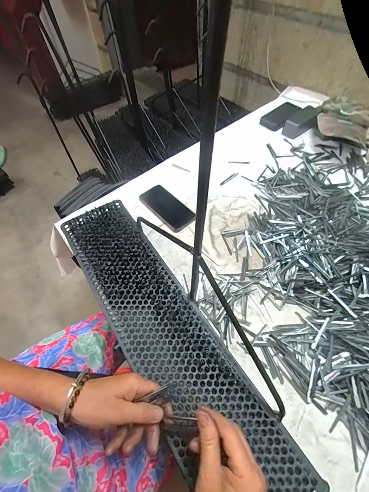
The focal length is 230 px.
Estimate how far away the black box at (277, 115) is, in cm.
83.8
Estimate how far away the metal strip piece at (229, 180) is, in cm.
67.8
